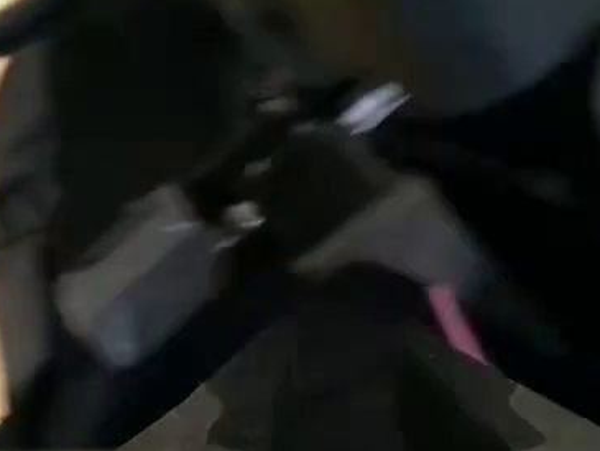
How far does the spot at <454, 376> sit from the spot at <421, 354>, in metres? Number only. 0.010
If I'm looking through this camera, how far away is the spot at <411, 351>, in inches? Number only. 3.6
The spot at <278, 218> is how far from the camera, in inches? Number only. 4.2
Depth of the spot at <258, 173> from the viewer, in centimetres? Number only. 11.0
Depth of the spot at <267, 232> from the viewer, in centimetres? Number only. 10.8
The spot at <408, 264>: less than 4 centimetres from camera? Nope.
